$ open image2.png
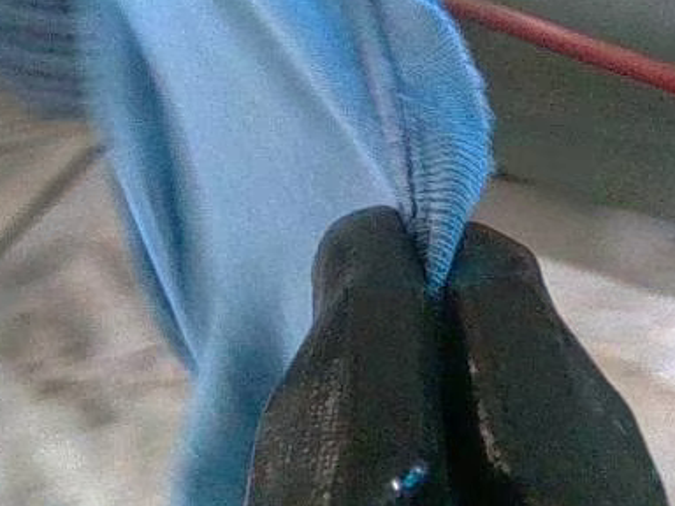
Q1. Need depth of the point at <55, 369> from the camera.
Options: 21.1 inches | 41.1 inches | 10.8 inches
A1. 41.1 inches

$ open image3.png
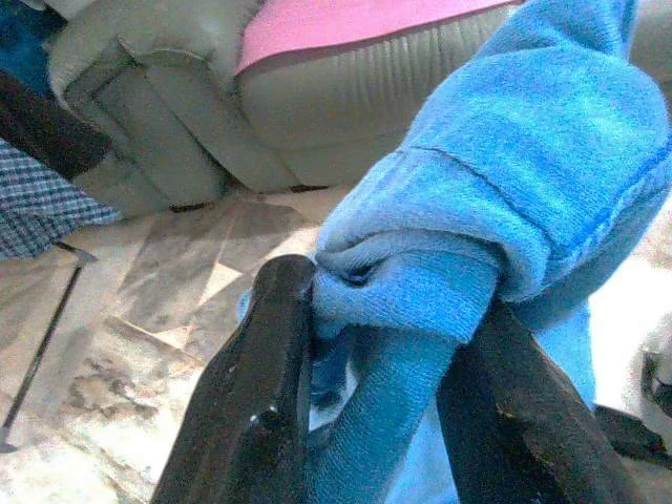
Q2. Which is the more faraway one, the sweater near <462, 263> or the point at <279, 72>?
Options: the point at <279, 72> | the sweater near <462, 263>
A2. the point at <279, 72>

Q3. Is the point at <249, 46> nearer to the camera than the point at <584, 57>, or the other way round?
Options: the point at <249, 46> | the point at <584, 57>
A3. the point at <584, 57>

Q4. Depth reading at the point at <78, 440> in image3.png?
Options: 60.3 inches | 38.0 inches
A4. 38.0 inches

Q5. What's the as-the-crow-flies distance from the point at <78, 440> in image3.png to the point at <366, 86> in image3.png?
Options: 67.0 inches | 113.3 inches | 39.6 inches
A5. 39.6 inches

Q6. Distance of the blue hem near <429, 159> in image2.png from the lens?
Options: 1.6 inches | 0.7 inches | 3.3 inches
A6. 3.3 inches

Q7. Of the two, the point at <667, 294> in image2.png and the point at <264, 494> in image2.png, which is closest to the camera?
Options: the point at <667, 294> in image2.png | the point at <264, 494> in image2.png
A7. the point at <264, 494> in image2.png

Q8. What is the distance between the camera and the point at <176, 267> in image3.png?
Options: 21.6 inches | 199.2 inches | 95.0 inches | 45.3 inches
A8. 45.3 inches

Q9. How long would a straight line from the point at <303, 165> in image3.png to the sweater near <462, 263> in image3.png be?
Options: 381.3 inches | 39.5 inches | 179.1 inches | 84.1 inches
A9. 39.5 inches

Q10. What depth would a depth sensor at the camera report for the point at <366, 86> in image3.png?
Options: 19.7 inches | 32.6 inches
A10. 32.6 inches

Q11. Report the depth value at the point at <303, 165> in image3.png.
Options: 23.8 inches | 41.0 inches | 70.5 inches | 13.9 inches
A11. 41.0 inches

